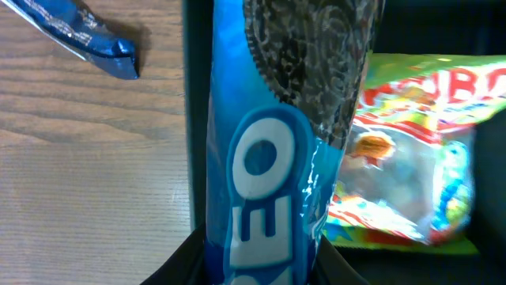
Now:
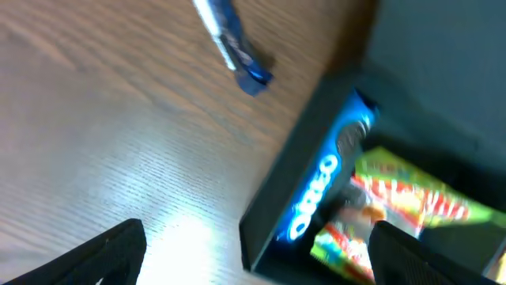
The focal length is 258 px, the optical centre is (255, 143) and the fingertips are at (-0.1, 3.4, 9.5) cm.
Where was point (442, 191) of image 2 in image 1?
[451, 68]
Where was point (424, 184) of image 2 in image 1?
[404, 73]
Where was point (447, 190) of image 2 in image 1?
[457, 62]
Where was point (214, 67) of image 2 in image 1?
[80, 69]
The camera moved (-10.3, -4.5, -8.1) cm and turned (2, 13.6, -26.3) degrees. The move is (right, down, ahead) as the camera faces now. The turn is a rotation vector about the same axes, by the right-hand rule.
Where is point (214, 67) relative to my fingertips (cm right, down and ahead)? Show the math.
Same point in image 1: (80, 69)
Lens distortion: small
With the camera's turn undone = (80, 69) rotated by (-2, -13.6, 26.3) degrees = (42, -33)
Disparity in x = 42 - 214 = -172 px
Pixels from centre = 42 - 255 = -213 px
Depth = (focal length * move right - pixels from centre * move ahead) / disparity = (258 * (-10.3) - (-213) * (-8.1)) / (-172) = (-2657.4 - 1725.3) / (-172) = -4382.7 / (-172) = 25.5 cm
Right of the camera = (x - centre x) * depth / focal length = (214 - 255) * 25.5 / 258 = -4.1 cm
Down from the camera = (y - centre y) * depth / focal length = (67 - 143) * 25.5 / 258 = -7.5 cm
From the fingertips = (right, down, depth) - fingertips = (-4.1, -7.5, 25.5) - (-0.1, 3.4, 9.5) = (-4.0, -10.9, 16.0) cm
Between the fingers? no
